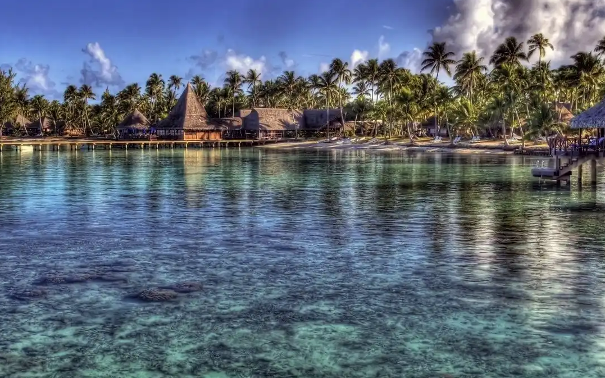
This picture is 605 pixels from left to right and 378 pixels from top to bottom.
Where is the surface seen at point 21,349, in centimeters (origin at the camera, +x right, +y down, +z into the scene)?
(-354, 200, 889)

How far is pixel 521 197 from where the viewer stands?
1040 inches

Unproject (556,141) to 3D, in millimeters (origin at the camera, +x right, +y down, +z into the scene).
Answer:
(14590, -2753, 39593)

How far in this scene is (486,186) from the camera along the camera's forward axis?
31.3m

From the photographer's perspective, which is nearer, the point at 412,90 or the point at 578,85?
the point at 578,85

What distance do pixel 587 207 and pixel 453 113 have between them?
2099 inches

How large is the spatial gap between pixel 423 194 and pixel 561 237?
11.2 metres

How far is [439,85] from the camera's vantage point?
78.6 meters

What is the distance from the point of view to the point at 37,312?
10.7m

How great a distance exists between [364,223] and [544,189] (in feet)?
42.3

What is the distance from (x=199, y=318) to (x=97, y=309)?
5.66ft

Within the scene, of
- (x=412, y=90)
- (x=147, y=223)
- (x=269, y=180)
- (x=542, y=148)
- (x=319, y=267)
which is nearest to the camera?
(x=319, y=267)

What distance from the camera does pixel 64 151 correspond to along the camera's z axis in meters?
74.6

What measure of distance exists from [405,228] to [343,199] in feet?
25.6

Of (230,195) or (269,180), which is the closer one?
(230,195)

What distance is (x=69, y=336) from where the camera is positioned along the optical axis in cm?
943

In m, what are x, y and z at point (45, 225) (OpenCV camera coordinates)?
(-7.36, 1.03, 20.02)

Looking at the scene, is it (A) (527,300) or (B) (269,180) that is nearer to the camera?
(A) (527,300)

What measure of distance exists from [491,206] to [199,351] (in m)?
17.1

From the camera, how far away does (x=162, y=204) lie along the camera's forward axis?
25.3m

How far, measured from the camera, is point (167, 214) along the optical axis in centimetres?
2255

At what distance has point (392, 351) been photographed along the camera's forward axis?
28.7 feet

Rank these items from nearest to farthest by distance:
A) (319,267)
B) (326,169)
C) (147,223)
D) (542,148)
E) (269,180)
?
(319,267), (147,223), (269,180), (326,169), (542,148)
